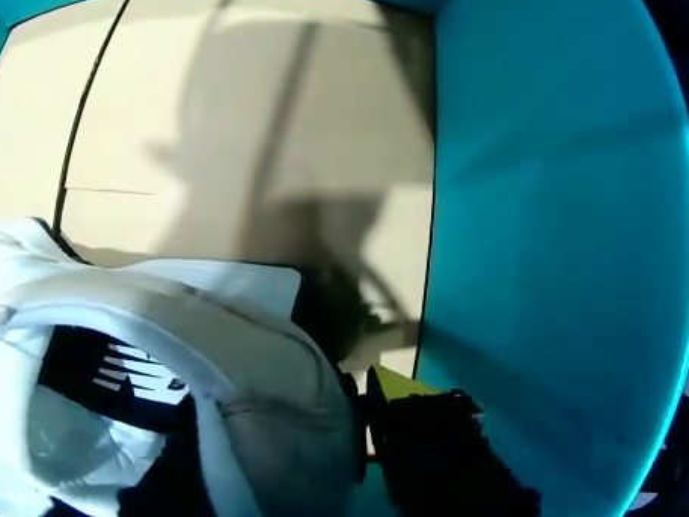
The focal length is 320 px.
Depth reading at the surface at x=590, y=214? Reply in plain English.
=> About 6.8 centimeters.
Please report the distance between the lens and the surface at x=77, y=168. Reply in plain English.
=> Estimated at 12.7 centimeters.
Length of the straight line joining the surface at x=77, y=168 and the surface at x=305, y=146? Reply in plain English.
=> The distance is about 13.3 centimeters.
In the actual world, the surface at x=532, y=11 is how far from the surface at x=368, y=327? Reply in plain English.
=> Somewhere around 16.5 centimeters.
